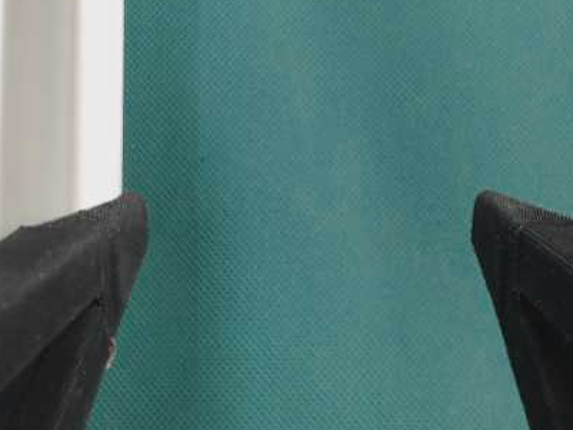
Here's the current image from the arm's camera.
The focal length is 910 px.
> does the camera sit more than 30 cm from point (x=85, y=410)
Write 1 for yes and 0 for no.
0
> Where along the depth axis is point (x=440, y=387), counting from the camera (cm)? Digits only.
23.1
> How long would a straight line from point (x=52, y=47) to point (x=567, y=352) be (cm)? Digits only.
16.0
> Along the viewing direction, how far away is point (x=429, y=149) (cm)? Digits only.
23.7
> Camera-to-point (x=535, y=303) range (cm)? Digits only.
13.3
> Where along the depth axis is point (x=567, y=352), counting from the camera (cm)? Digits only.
13.5
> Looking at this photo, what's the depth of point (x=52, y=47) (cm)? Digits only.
23.9
